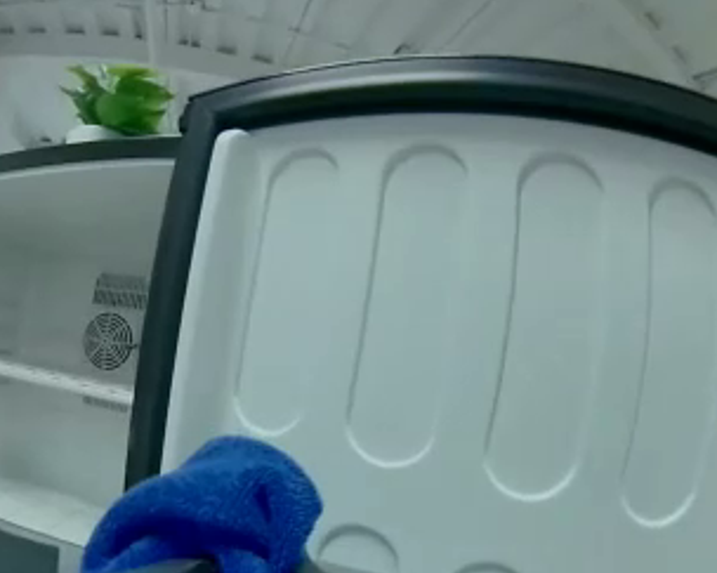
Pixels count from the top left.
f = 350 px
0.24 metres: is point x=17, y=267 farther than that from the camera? Yes.
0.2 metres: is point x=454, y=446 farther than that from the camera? No.
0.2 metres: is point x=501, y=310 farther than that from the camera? No.
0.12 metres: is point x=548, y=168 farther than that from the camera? Yes.
